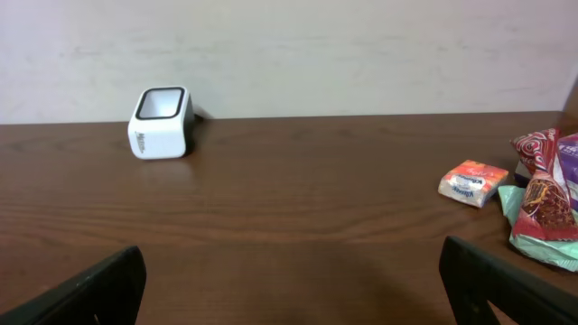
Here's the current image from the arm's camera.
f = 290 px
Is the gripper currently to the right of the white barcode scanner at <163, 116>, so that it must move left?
Yep.
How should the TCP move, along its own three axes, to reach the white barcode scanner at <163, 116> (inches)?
7.8 to the left / 2.3 down / 14.9 forward
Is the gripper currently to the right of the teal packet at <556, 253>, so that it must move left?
Nope.
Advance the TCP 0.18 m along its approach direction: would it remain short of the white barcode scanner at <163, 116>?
Yep.
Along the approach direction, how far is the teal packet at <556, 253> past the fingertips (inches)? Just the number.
5.5
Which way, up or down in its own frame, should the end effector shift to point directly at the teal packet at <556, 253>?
down
